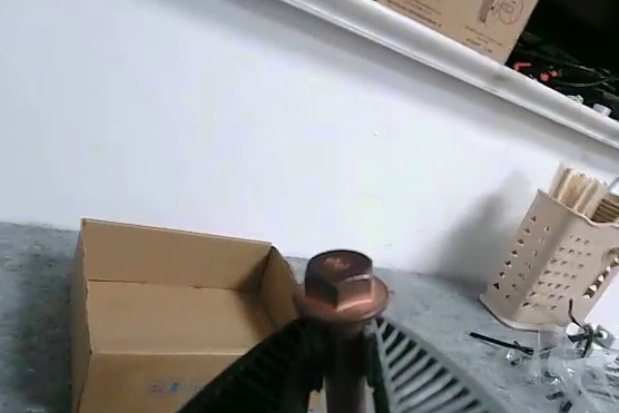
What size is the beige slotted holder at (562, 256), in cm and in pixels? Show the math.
True span ~ 15.3 cm
Edge pixels: (527, 328), (588, 218)
Span in the image = sqrt((588 - 527)**2 + (328 - 218)**2) = 126 px
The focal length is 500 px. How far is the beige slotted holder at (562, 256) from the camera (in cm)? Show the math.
Distance = focal length * true span / span in the image = 500 * 15.3 / 126 = 60.7 cm
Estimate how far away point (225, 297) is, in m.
0.42
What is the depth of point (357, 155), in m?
0.53
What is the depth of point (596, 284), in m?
0.63
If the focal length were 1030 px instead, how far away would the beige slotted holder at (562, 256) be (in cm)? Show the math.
Distance = focal length * true span / span in the image = 1030 * 15.3 / 126 = 125.1 cm
